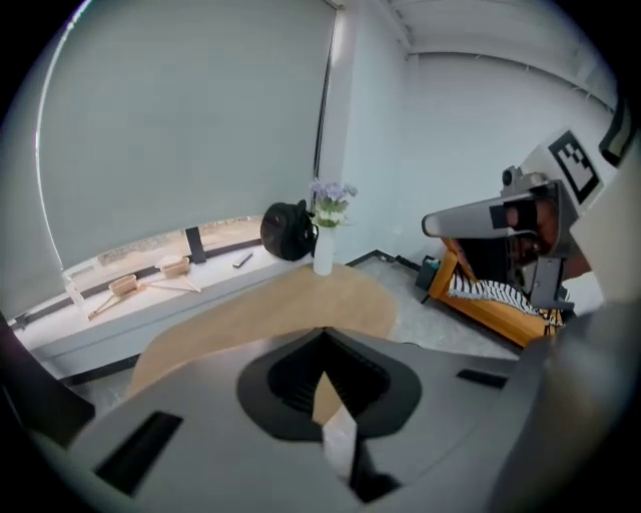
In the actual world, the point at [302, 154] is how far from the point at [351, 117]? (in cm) I'd say 42.1 cm.
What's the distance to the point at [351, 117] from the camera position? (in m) Estimated at 0.788 m.
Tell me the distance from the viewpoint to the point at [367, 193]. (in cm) It's roughly 126.8 cm from the lens.
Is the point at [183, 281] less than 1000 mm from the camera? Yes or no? Yes
